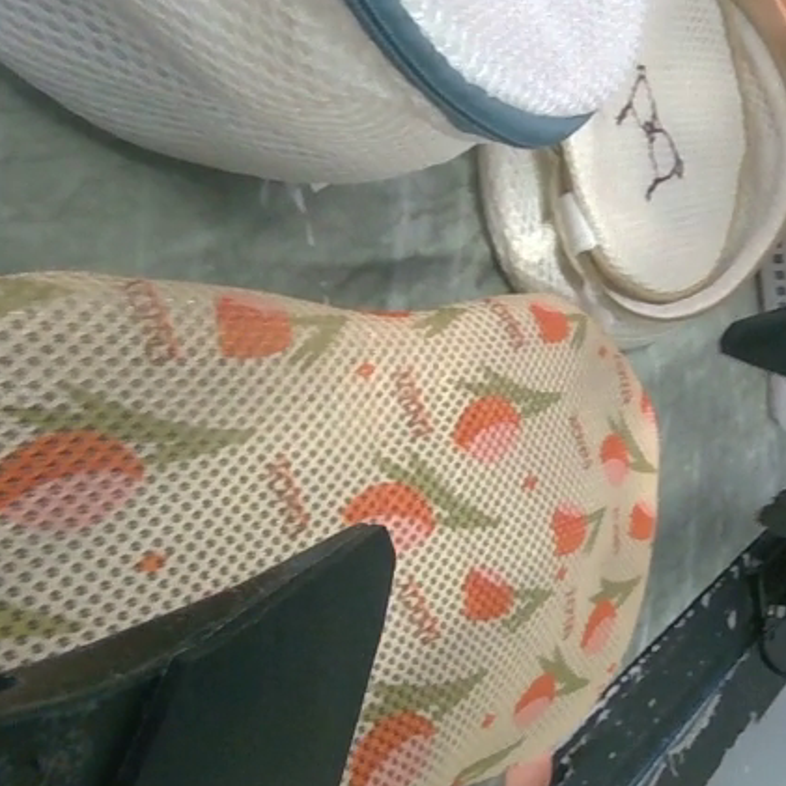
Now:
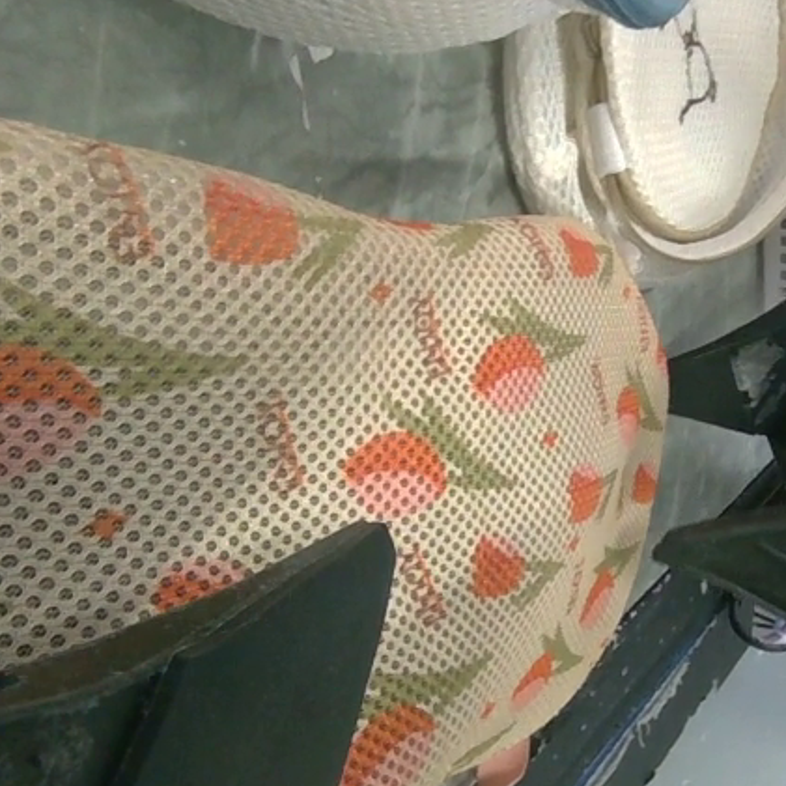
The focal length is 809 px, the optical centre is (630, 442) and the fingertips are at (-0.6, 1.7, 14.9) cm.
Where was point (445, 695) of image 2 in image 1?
[443, 704]
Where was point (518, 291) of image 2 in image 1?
[491, 359]
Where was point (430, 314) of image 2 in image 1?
[411, 385]
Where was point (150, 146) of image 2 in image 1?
[179, 276]
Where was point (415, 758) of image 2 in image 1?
[417, 758]
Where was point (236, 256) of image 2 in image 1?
[242, 352]
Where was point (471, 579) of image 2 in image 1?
[463, 605]
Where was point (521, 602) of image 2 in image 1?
[512, 625]
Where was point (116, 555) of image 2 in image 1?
[160, 586]
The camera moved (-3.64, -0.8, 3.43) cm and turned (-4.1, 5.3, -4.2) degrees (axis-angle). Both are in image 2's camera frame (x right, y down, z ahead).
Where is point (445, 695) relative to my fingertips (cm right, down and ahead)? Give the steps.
In image 1: (443, 704)
Lens distortion: small
Without the rotation = (443, 704) rotated by (4.1, -5.3, 4.2) degrees = (350, 630)
Parallax in x = 350 − 445 = -95 px
Pixels from centre = 350 − 630 = -280 px
Depth = (focal length × move right − pixels from centre × move ahead) / parallax = (809 × (-3.64) − (-280) × 3.43) / (-95) = (-2944.76 − (-960.4)) / (-95) = -1984.36 / (-95) = 20.9 cm
Right of the camera = (x − centre x) × depth / focal length = (445 − 630) × 20.9 / 809 = -4.8 cm
Down from the camera = (y − centre y) × depth / focal length = (695 − 442) × 20.9 / 809 = 6.5 cm
From the fingertips = (right, down, depth) − fingertips = (-4.8, 6.5, 20.9) − (-0.6, 1.7, 14.9) = (-4.2, 4.8, 6.0) cm
Between the fingers? no
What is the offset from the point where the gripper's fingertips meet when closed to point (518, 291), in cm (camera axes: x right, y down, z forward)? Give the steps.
In image 1: (491, 359)
Lens distortion: small
Without the rotation = (491, 359) rotated by (4.1, -5.3, 4.2) degrees = (419, 285)
Parallax in x = 419 − 518 = -99 px
Pixels from centre = 419 − 630 = -211 px
Depth = (focal length × move right − pixels from centre × move ahead) / parallax = (809 × (-3.64) − (-211) × 3.43) / (-99) = (-2944.76 − (-723.73)) / (-99) = -2221.03 / (-99) = 22.4 cm
Right of the camera = (x − centre x) × depth / focal length = (518 − 630) × 22.4 / 809 = -3.1 cm
Down from the camera = (y − centre y) × depth / focal length = (291 − 442) × 22.4 / 809 = -4.2 cm
From the fingertips = (right, down, depth) − fingertips = (-3.1, -4.2, 22.4) − (-0.6, 1.7, 14.9) = (-2.5, -5.9, 7.5) cm
Between the fingers? no
